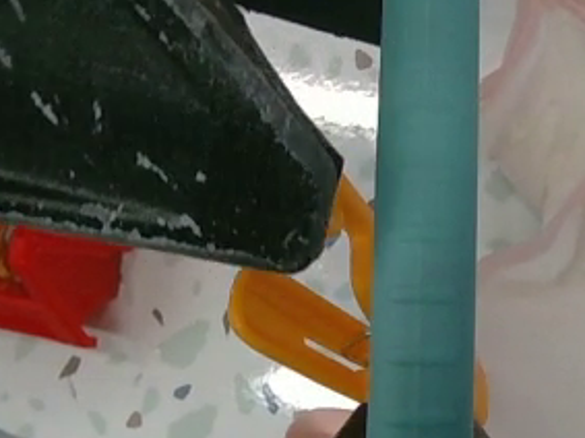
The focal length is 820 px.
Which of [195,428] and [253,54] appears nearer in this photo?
[253,54]

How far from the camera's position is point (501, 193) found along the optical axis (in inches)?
14.43

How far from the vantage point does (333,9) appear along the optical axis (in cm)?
16.5

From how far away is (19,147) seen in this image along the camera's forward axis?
82 millimetres

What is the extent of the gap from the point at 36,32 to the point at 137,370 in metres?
0.391

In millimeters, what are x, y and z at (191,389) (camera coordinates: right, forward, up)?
(-53, 433, -90)

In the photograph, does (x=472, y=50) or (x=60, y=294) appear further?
(x=60, y=294)

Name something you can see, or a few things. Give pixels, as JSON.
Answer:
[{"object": "teal hanger", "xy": [428, 189]}]

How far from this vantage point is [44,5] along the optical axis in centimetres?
7.7

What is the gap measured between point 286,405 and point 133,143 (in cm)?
34.2

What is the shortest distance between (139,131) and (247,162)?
1.0 cm

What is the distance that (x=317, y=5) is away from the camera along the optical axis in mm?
166

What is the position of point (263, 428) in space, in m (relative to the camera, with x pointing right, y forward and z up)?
(-0.015, 0.411, -0.106)

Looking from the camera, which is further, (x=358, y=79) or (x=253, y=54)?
(x=358, y=79)

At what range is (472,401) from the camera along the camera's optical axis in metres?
0.080

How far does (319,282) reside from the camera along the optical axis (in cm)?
40.5

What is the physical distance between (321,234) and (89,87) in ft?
0.082

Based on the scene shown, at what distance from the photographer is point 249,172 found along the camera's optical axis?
79 mm
